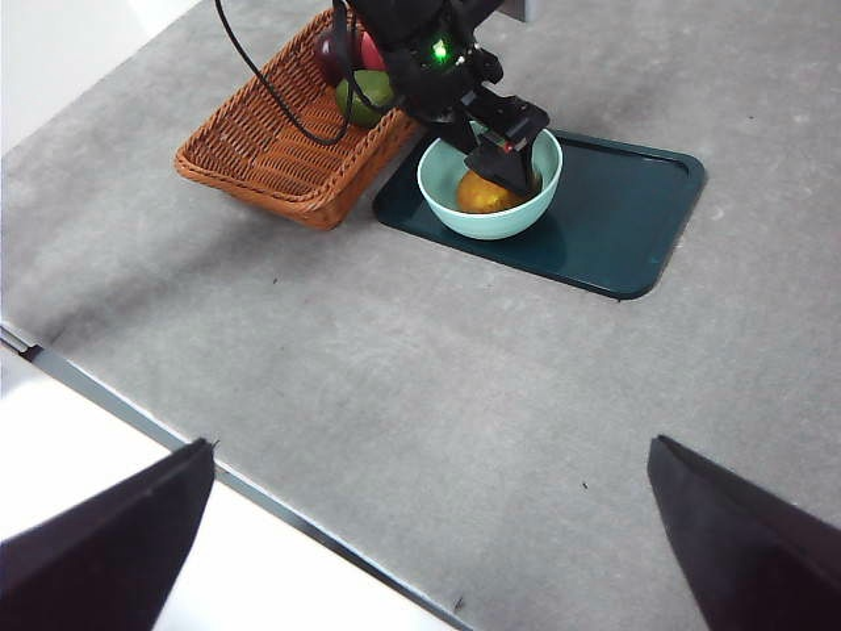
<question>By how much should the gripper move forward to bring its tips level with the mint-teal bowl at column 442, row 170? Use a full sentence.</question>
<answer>The forward distance from the fingertips along the tool axis to the mint-teal bowl at column 442, row 170 is 42.8 centimetres.</answer>
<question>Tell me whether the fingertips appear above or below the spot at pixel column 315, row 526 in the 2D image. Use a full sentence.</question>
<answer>In the 2D image, the fingertips are above the spot at pixel column 315, row 526.</answer>
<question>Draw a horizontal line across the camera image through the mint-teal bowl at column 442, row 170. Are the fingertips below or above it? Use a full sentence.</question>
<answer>In the camera image, the fingertips are below the mint-teal bowl at column 442, row 170.</answer>
